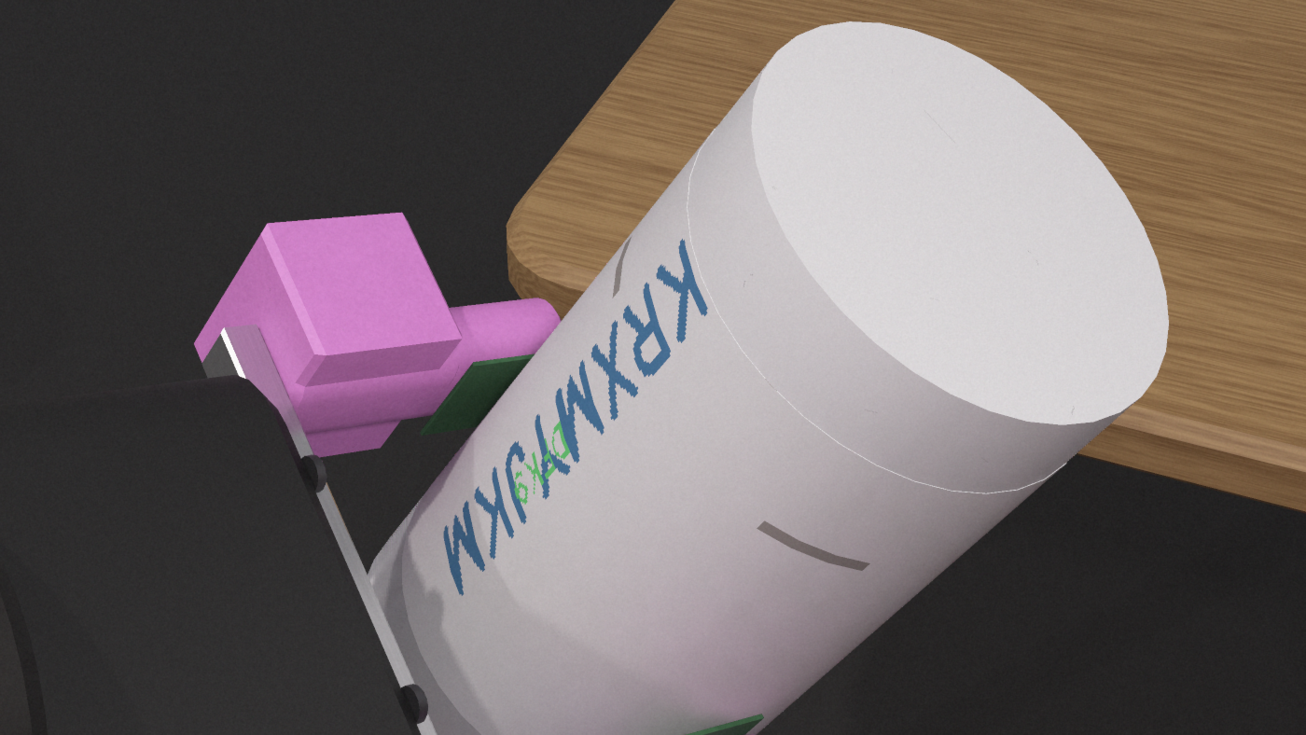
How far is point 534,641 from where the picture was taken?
307 millimetres

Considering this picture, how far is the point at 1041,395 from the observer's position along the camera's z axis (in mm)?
264

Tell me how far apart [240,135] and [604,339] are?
1.569 meters

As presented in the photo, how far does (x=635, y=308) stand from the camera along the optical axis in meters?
0.282

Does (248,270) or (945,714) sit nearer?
(248,270)

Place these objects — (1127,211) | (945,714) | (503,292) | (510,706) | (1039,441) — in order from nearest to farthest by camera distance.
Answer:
1. (1039,441)
2. (1127,211)
3. (510,706)
4. (945,714)
5. (503,292)

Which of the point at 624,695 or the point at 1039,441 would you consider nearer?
the point at 1039,441

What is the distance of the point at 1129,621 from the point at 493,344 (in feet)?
3.720

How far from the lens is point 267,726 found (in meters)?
0.272

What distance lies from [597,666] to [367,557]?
3.800ft

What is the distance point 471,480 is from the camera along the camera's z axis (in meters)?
0.316

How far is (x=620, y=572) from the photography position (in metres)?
0.292

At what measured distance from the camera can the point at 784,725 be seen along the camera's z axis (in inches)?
52.81

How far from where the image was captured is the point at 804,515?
27.5 centimetres

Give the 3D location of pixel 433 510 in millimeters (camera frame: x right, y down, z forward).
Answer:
(-31, 20, 327)

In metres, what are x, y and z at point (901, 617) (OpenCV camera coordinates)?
(0.151, 0.153, 1.410)

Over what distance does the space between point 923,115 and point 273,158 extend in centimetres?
154.8

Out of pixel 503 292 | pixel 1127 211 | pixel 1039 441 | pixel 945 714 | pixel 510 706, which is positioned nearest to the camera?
pixel 1039 441

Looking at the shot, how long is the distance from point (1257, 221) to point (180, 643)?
0.741m

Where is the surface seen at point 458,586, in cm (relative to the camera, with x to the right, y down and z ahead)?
(-2.7, 3.0, 31.6)

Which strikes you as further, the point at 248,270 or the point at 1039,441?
the point at 248,270

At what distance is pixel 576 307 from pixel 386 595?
0.059 meters

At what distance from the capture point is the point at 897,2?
42.39 inches
